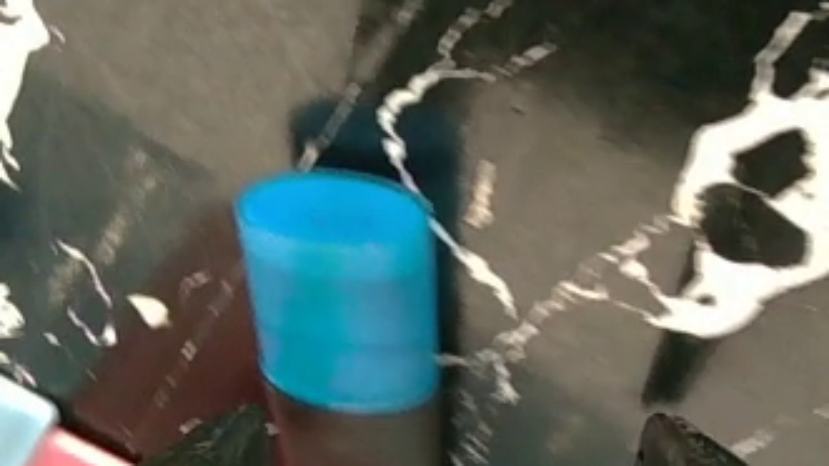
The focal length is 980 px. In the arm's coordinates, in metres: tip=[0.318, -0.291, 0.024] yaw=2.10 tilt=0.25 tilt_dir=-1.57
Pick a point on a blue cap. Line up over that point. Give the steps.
Blue cap: pixel (341, 382)
Spot straight below the gripper: (473, 374)
Error right in the picture ≈ -0.016 m
Error up in the picture ≈ 0.013 m
Picture right, in the arm's axes = (cos(yaw), sin(yaw)) = (cos(2.10), sin(2.10)) = (-0.505, 0.863)
Picture up, in the arm's axes = (-sin(yaw), cos(yaw)) = (-0.863, -0.505)
Move = error right · picture right + error up · picture up = -0.016 · (-0.505, 0.863) + 0.013 · (-0.863, -0.505) = (-0.003, -0.020) m
Target = tip + move = (0.318, -0.291) + (-0.003, -0.020) = (0.315, -0.311) m
Distance to move = √((-0.003)² + (-0.020)²) = 0.02022 m
Lined up before the move (within 0.02 m)? 0.02022 ≥ 0.02, so no
